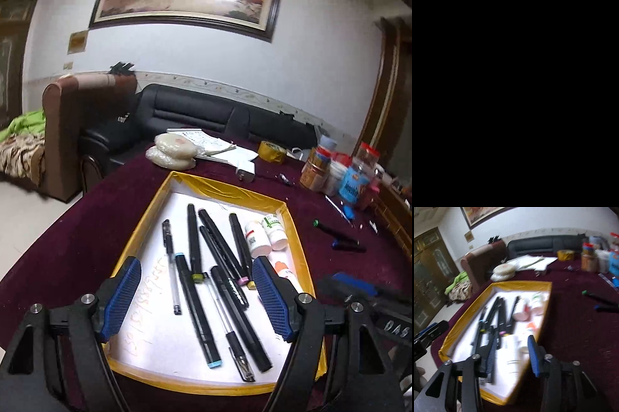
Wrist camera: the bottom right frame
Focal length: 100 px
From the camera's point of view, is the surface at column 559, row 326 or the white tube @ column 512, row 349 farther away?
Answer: Looks like the surface at column 559, row 326.
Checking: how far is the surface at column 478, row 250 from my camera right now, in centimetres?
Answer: The depth is 118.8cm.
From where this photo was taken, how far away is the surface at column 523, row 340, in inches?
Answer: About 7.1in.
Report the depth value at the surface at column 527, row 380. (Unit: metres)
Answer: That's 0.138m.
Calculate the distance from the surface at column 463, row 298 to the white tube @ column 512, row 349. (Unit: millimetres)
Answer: Best guess: 1877mm.
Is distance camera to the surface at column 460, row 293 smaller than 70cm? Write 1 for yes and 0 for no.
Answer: 0
